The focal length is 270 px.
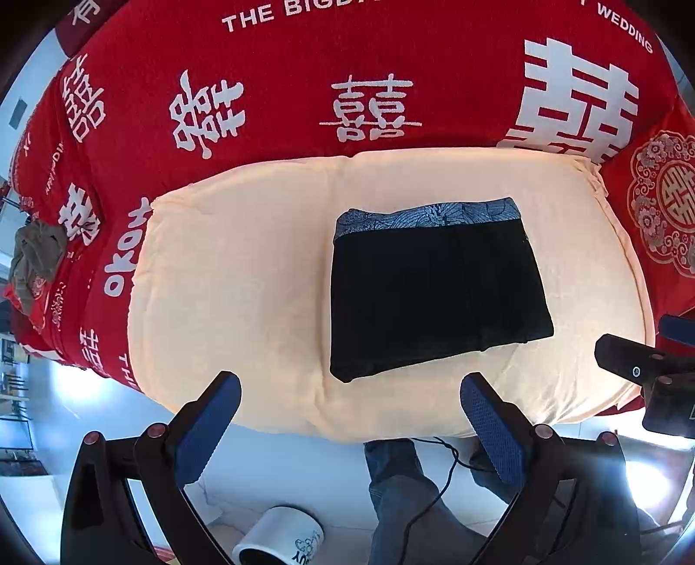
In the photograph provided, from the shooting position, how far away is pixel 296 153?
0.495 meters

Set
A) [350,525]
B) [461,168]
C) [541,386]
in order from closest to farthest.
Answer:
[541,386] → [461,168] → [350,525]

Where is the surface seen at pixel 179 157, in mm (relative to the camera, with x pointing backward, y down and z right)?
(-461, -319, -393)

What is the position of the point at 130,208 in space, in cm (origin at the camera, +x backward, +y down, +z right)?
(-57.9, -27.0, -67.6)

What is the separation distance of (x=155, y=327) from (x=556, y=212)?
0.799 meters

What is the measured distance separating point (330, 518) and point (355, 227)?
92.3 cm

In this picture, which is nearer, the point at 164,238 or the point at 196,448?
the point at 196,448

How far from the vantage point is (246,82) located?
0.340 meters

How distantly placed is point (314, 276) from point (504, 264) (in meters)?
0.279

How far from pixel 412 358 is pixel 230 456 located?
872 mm

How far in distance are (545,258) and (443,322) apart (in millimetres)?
239

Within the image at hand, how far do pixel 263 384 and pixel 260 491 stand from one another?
2.275 feet

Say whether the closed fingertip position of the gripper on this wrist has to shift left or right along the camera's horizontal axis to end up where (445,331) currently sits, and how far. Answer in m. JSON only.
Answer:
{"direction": "right", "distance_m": 0.104}

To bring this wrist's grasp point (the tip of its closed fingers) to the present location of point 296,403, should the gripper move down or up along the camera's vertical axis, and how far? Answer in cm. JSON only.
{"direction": "down", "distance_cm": 12.8}

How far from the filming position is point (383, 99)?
1.208 feet

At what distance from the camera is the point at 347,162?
1.579 ft

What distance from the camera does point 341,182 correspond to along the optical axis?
0.468m

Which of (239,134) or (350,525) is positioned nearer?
(239,134)

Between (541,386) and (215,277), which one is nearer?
(541,386)

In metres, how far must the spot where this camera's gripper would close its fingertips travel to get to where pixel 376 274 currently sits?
0.197

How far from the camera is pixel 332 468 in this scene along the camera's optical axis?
28.40 inches

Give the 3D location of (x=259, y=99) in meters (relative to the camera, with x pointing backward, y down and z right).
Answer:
(-0.373, -0.363, -0.169)

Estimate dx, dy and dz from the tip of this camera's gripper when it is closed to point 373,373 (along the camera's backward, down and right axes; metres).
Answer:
(-0.184, 0.057, 0.027)

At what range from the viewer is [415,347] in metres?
0.287

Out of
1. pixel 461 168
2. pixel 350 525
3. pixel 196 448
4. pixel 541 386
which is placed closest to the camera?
pixel 196 448

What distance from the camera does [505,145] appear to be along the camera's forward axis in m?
0.415

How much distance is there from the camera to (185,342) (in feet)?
1.365
